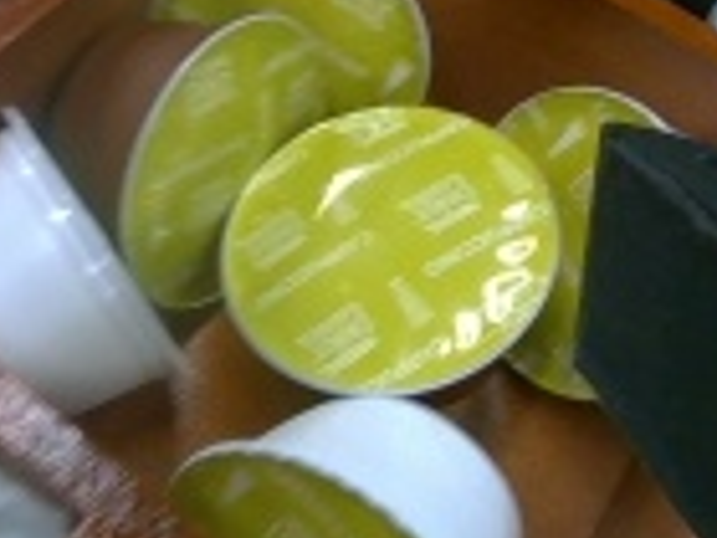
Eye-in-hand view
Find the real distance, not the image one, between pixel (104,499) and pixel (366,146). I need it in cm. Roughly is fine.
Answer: approximately 8 centimeters
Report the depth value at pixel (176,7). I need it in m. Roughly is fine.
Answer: approximately 0.20 meters
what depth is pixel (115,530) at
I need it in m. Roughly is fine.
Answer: approximately 0.14 meters
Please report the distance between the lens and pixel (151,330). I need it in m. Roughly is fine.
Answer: approximately 0.16 meters
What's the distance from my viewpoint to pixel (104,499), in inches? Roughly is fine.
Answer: approximately 5 inches
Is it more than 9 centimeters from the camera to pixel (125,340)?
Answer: yes
